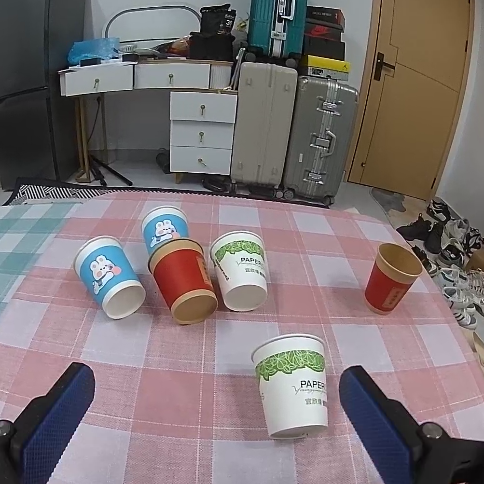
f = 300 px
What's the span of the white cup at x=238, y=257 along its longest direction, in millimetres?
103 mm

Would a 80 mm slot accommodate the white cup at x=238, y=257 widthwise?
Yes

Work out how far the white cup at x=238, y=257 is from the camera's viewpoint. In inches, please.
14.3 in

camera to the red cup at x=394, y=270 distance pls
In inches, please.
13.2 in

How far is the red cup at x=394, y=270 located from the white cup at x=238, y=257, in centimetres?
20.4 cm

